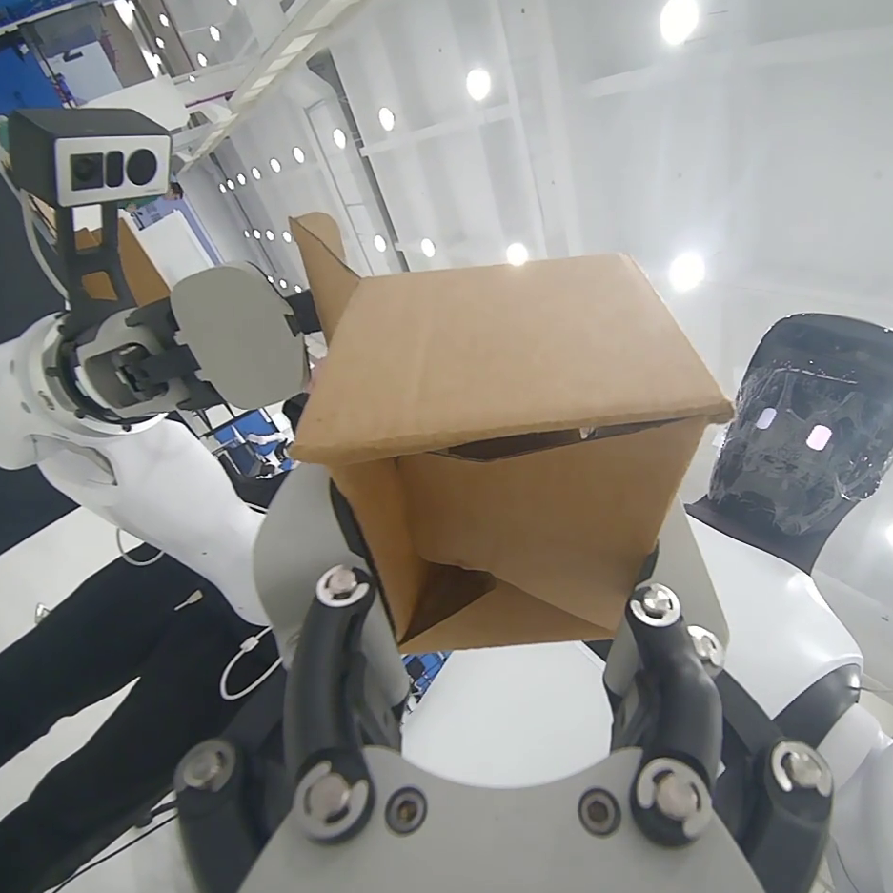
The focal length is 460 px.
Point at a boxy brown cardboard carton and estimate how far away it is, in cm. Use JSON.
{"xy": [508, 428], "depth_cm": 7.7}
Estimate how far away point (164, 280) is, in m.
0.888
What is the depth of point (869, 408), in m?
0.390
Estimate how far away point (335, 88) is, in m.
5.160
